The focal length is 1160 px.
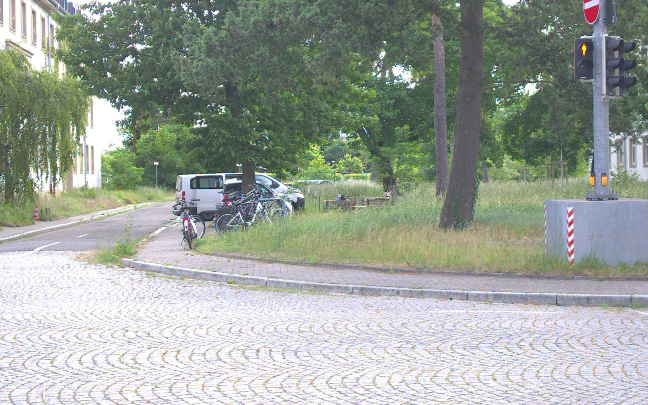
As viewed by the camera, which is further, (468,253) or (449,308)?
(468,253)

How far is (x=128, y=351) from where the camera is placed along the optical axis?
10.2 m

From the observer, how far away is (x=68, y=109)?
45539mm

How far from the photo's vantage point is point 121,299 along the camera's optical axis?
1515cm

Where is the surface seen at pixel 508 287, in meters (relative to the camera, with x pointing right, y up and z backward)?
(2.57, -1.21, -15.94)

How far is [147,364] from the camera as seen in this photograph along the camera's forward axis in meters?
9.39

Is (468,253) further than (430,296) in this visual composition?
Yes

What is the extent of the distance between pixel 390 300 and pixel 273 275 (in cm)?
353

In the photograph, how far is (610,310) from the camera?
1398 cm

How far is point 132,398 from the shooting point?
806 cm

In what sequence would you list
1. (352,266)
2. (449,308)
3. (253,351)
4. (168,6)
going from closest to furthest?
(253,351) → (449,308) → (352,266) → (168,6)

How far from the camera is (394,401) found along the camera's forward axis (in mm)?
7812

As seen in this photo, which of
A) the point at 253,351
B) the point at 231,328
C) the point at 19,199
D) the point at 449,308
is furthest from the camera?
the point at 19,199

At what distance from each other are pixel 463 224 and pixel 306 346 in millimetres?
14667

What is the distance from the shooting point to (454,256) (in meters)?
18.4

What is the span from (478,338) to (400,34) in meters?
10.6

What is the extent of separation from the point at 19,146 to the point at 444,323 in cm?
3809

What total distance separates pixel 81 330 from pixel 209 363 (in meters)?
2.73

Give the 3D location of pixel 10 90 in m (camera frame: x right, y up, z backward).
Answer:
(-12.37, 4.26, -45.95)

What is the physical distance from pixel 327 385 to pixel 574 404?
177 cm

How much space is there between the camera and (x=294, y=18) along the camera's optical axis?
19778mm

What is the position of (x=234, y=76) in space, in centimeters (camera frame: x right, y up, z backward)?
(-150, 207, -1977)

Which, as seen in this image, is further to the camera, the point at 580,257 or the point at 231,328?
the point at 580,257
